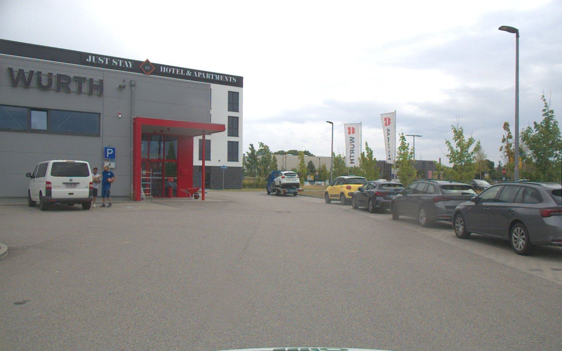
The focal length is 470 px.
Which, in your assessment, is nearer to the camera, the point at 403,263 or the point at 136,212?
the point at 403,263

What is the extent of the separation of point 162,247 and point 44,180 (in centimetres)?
1131

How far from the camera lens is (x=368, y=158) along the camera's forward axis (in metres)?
40.6

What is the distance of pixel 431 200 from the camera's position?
1502cm

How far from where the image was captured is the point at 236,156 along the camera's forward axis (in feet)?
210

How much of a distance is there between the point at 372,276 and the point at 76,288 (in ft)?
14.1

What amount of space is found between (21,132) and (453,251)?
21124mm

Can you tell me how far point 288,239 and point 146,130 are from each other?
779 inches

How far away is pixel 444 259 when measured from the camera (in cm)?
898

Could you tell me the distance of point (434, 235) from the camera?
13158 millimetres

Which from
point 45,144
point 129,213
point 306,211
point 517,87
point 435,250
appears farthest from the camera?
point 45,144

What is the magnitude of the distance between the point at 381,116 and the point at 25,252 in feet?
107

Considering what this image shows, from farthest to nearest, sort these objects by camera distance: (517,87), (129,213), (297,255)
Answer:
1. (129,213)
2. (517,87)
3. (297,255)

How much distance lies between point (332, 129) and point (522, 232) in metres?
29.2

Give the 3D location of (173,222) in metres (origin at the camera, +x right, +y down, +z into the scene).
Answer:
(-3.62, 1.54, 15.22)

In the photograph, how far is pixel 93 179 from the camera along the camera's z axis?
21.4 m

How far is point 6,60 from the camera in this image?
74.3ft

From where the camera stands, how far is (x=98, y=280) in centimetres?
682

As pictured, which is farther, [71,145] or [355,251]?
[71,145]

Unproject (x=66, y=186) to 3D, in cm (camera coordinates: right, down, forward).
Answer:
(-882, 52, 1902)

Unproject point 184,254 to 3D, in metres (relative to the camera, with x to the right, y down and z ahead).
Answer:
(-1.94, 1.51, 9.13)

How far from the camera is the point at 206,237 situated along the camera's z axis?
11960mm

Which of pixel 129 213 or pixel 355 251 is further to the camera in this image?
pixel 129 213
